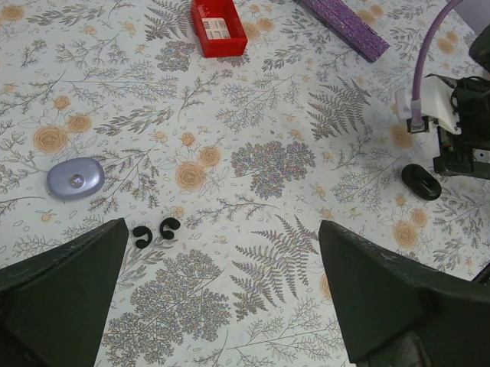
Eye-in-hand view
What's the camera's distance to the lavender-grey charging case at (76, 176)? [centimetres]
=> It's about 37.7 cm away.
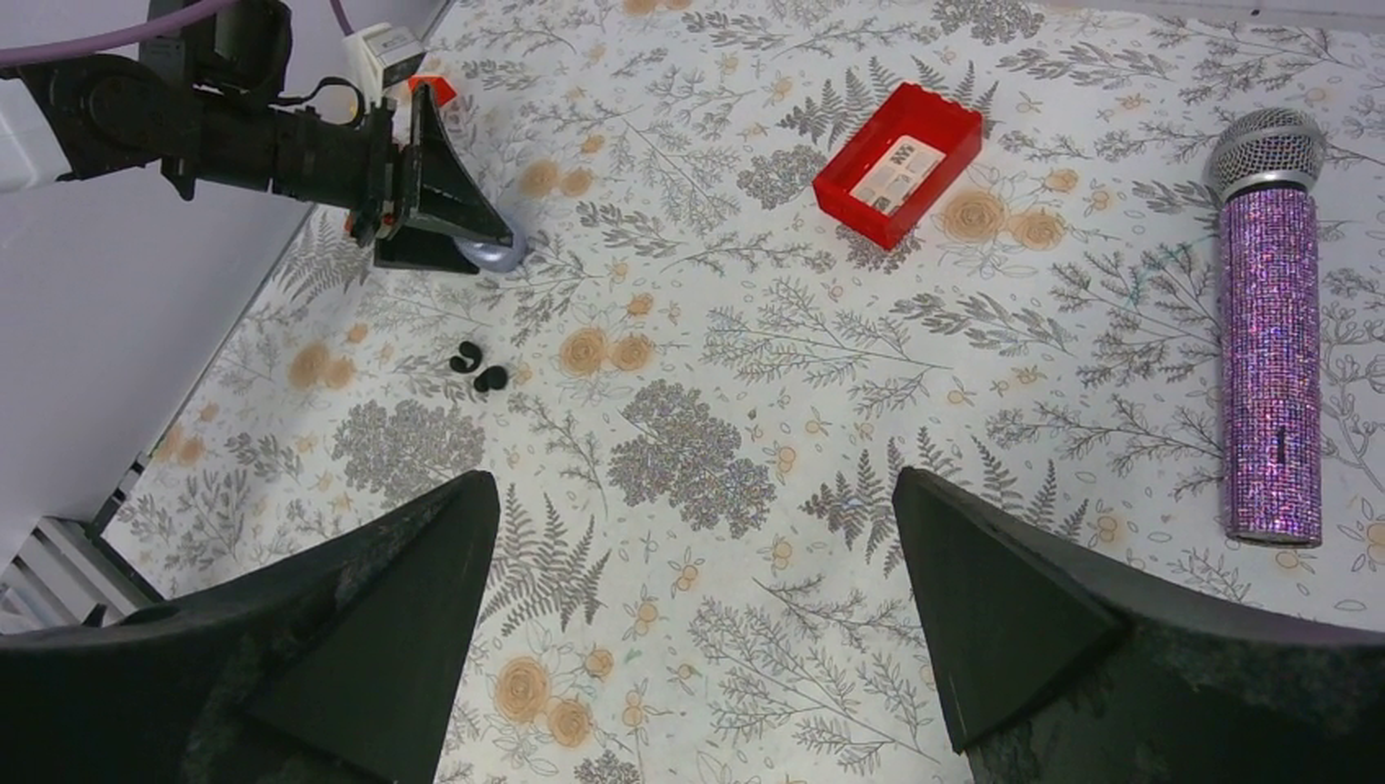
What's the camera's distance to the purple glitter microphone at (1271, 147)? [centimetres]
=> It's about 37.0 cm away.
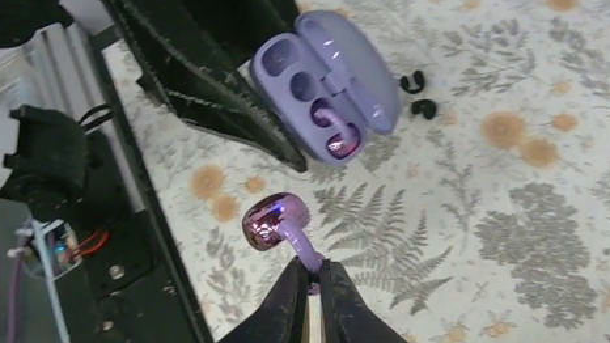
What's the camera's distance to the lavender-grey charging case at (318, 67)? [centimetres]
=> It's about 24.3 cm away.
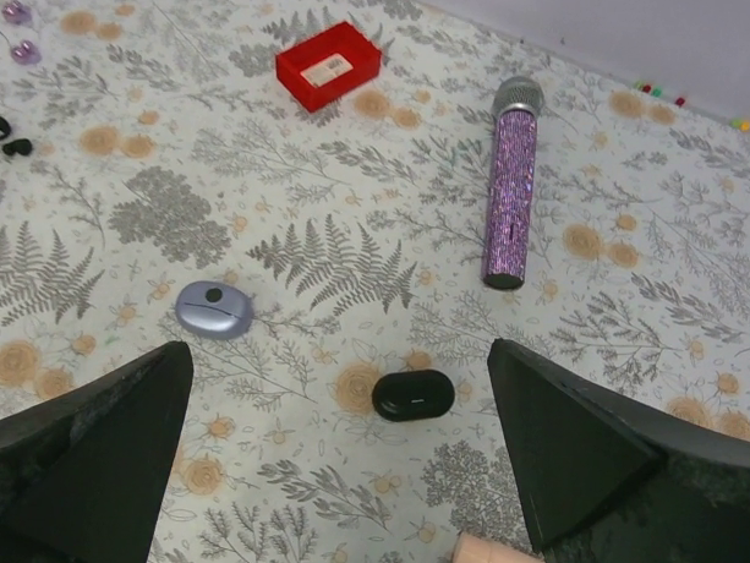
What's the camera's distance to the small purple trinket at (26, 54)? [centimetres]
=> It's about 57.9 cm away.
